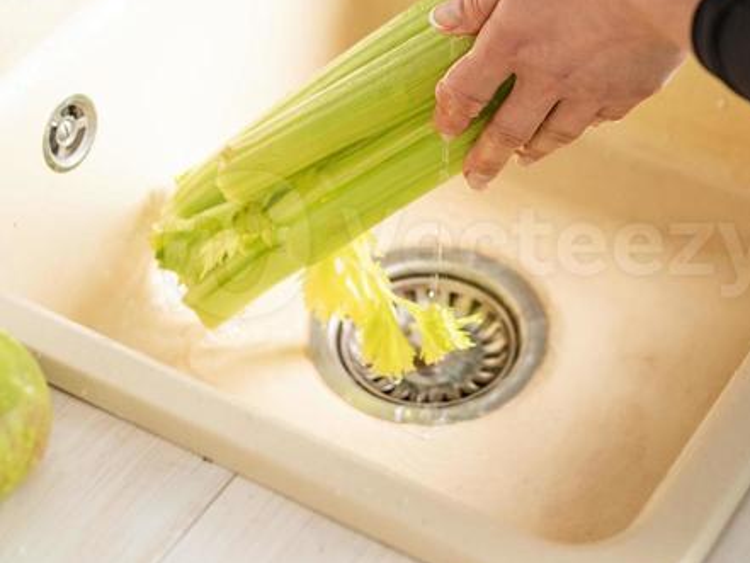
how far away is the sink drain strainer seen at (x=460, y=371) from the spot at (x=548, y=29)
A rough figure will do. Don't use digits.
One foot.
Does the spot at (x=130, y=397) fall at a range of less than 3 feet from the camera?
No.
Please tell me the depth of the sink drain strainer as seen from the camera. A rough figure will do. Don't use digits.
Five feet.
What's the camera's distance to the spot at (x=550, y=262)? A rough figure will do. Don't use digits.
Five feet.
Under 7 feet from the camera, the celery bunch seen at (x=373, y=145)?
Yes.
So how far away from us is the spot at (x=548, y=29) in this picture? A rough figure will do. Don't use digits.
Four feet.
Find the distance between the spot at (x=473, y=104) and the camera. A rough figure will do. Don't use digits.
Four feet.
